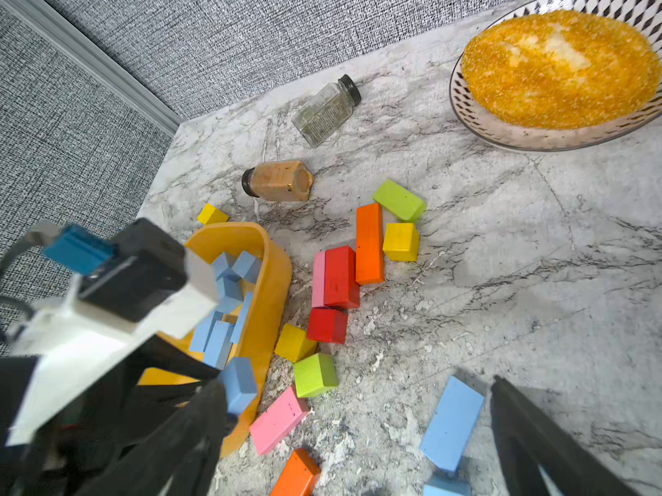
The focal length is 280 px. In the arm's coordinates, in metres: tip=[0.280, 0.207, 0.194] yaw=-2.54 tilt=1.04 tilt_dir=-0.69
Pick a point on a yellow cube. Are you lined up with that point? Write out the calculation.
Yellow cube: pixel (296, 346)
Going straight down, the gripper lands at: (446, 404)
Error right in the picture ≈ -0.144 m
Error up in the picture ≈ 0.049 m
Picture right, in the arm's axes = (cos(yaw), sin(yaw)) = (cos(-2.54), sin(-2.54)) = (-0.824, -0.566)
Picture up, in the arm's axes = (-sin(yaw), cos(yaw)) = (0.566, -0.824)
Move = error right · picture right + error up · picture up = -0.144 · (-0.824, -0.566) + 0.049 · (0.566, -0.824) = (0.146, 0.041) m
Target = tip + move = (0.280, 0.207) + (0.146, 0.041) = (0.426, 0.248) m
Length of the move = √(0.146² + 0.041²) = 0.152 m
Lined up (within 0.02 m)? 0.152 ≥ 0.02, so no
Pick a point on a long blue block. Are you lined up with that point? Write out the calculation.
Long blue block: pixel (218, 346)
Going straight down, the gripper lands at: (446, 404)
Error right in the picture ≈ -0.267 m
Error up in the picture ≈ 0.058 m
Picture right, in the arm's axes = (cos(yaw), sin(yaw)) = (cos(-2.54), sin(-2.54)) = (-0.824, -0.566)
Picture up, in the arm's axes = (-sin(yaw), cos(yaw)) = (0.566, -0.824)
Move = error right · picture right + error up · picture up = -0.267 · (-0.824, -0.566) + 0.058 · (0.566, -0.824) = (0.253, 0.103) m
Target = tip + move = (0.280, 0.207) + (0.253, 0.103) = (0.533, 0.310) m
Length of the move = √(0.253² + 0.103²) = 0.273 m
Lined up (within 0.02 m)? 0.273 ≥ 0.02, so no
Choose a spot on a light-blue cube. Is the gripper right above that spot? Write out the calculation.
Light-blue cube: pixel (246, 267)
Going straight down, the gripper lands at: (446, 404)
Error right in the picture ≈ -0.232 m
Error up in the picture ≈ 0.147 m
Picture right, in the arm's axes = (cos(yaw), sin(yaw)) = (cos(-2.54), sin(-2.54)) = (-0.824, -0.566)
Picture up, in the arm's axes = (-sin(yaw), cos(yaw)) = (0.566, -0.824)
Move = error right · picture right + error up · picture up = -0.232 · (-0.824, -0.566) + 0.147 · (0.566, -0.824) = (0.274, 0.010) m
Target = tip + move = (0.280, 0.207) + (0.274, 0.010) = (0.554, 0.217) m
Length of the move = √(0.274² + 0.010²) = 0.274 m
Lined up (within 0.02 m)? 0.274 ≥ 0.02, so no
